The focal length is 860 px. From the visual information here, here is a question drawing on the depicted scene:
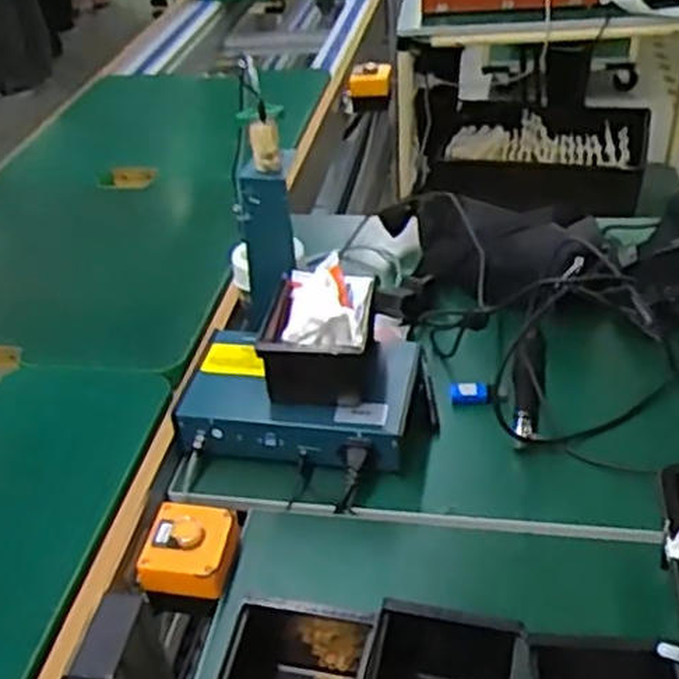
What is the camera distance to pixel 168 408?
34.20 inches

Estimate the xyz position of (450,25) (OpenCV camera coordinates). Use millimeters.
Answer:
(250, -708, 2025)

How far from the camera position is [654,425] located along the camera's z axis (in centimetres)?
85.9

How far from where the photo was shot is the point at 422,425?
0.90m

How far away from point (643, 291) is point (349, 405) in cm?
39.8

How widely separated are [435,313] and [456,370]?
78mm

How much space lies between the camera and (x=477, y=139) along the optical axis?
91.79 inches

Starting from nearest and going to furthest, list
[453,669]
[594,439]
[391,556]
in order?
[453,669]
[391,556]
[594,439]

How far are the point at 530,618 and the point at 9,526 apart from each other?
0.60 m

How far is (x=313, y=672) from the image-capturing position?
0.66 m

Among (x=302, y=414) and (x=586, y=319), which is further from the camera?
(x=586, y=319)

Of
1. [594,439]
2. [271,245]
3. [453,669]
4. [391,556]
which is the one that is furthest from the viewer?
[271,245]

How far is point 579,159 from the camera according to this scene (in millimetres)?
2262

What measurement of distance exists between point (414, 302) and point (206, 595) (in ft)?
1.45

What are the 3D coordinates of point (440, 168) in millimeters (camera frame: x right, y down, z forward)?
(272, -458, 2376)

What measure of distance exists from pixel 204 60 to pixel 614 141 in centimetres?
105.9

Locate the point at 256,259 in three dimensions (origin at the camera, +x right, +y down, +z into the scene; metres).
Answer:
(-0.094, -0.089, 0.970)

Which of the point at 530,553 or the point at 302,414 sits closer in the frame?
the point at 530,553

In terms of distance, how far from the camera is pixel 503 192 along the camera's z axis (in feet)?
7.70

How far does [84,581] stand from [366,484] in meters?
0.28

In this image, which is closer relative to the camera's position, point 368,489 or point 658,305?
point 368,489

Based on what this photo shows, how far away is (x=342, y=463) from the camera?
0.82 metres

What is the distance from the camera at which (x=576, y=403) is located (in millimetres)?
1099
